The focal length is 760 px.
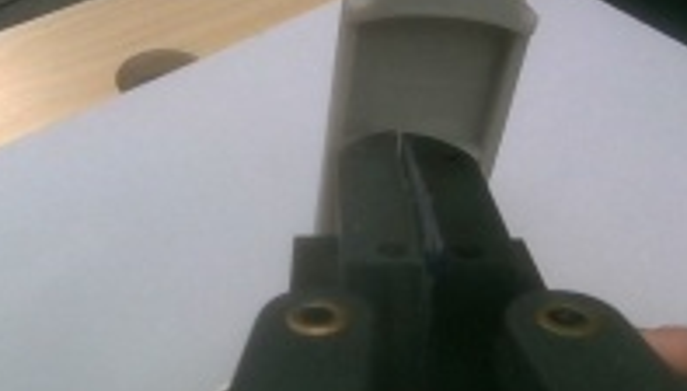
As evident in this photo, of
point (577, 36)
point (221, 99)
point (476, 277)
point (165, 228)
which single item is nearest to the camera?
point (476, 277)

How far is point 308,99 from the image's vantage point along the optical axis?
368 millimetres

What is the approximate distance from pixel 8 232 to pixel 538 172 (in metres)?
0.230

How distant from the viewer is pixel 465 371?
0.084m

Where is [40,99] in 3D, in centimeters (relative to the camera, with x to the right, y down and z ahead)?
(-15.2, -4.8, 37.2)

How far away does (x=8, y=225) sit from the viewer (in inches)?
11.44

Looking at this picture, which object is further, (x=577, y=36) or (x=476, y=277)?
(x=577, y=36)

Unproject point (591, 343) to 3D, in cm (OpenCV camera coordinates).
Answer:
(2.2, 1.3, 7.0)

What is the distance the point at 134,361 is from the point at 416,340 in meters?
0.200

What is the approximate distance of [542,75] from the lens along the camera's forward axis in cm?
40.8

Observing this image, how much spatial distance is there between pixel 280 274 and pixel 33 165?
11.6 cm

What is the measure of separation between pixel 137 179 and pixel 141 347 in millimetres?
81

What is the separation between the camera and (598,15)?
1.507 feet

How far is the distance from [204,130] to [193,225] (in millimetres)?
56

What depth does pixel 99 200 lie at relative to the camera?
30.6 centimetres

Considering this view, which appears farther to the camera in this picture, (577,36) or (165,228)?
(577,36)

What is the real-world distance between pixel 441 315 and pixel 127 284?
21.9 cm

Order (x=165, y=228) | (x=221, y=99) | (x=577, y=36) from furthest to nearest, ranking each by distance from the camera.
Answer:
1. (x=577, y=36)
2. (x=221, y=99)
3. (x=165, y=228)

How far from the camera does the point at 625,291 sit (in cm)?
31.2

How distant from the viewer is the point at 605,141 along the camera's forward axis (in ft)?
1.235

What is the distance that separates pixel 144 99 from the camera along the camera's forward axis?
351 mm

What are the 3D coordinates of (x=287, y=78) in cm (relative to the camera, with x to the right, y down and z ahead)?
(-2.8, -5.9, 37.7)
